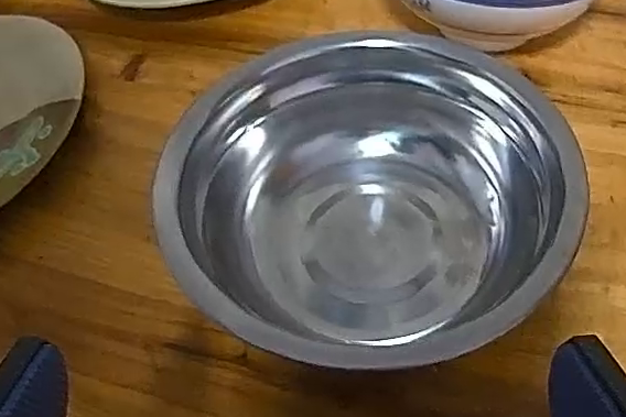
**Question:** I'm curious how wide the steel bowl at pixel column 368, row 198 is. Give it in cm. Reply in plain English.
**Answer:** The span of the steel bowl at pixel column 368, row 198 from edge to edge is 12.7cm.

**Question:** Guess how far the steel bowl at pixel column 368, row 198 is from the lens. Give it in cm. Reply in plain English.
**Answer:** In camera coordinates, the steel bowl at pixel column 368, row 198 has a depth of 23.4cm.

